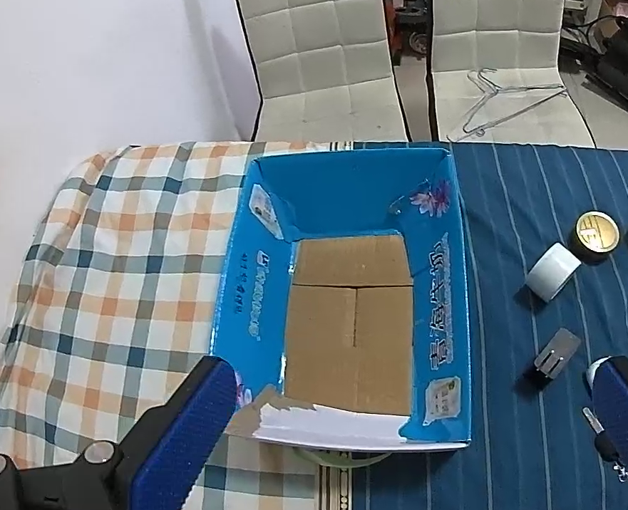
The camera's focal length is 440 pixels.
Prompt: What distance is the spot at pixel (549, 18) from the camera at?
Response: Approximately 96.2 cm.

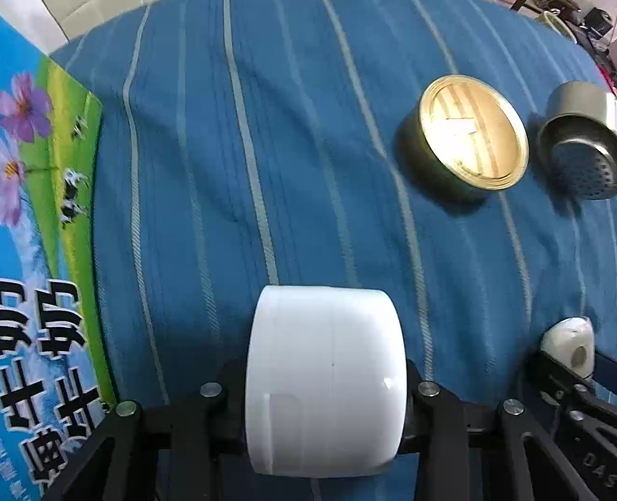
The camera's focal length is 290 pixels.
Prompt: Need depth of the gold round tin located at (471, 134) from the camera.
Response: It's roughly 12.2 cm from the lens.

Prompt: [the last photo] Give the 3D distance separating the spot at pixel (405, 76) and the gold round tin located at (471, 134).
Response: It comes to 5.8 cm.

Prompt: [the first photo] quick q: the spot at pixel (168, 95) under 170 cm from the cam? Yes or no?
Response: Yes.

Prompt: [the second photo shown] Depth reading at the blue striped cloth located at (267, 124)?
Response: I'd estimate 14.2 cm.

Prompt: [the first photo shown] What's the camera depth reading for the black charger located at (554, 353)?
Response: The depth is 40.9 cm.

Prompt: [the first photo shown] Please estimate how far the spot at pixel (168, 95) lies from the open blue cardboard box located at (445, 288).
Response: Estimated: 91.0 cm.

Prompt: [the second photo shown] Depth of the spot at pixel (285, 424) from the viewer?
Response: Approximately 6.4 cm.

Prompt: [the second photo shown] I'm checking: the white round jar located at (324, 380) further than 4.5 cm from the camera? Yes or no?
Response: Yes.

